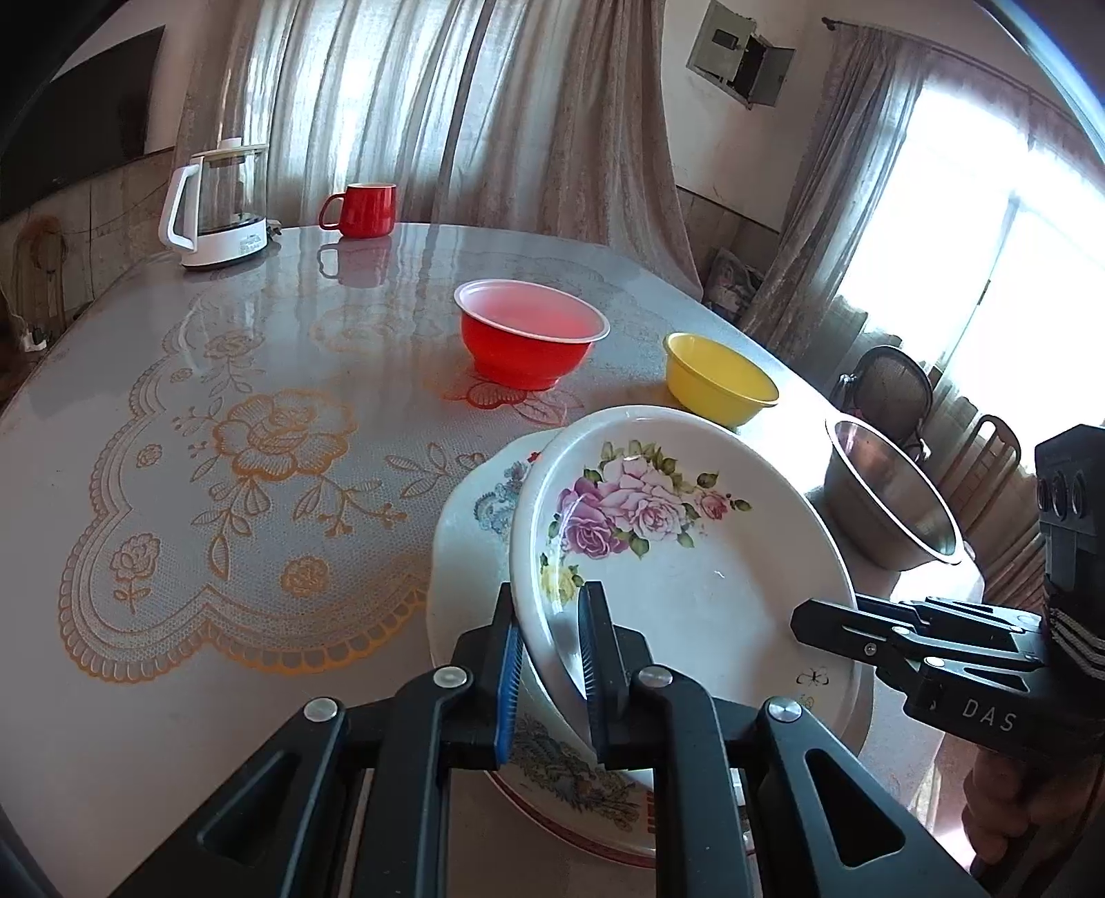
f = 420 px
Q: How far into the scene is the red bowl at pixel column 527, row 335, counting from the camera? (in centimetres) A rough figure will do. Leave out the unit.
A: 25
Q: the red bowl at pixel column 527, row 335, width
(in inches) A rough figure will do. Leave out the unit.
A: 3
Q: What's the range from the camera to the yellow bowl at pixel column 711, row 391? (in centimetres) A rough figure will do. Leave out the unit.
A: 30
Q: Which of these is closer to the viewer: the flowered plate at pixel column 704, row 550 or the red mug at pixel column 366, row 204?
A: flowered plate
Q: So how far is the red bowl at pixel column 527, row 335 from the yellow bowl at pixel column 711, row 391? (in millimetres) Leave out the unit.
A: 151
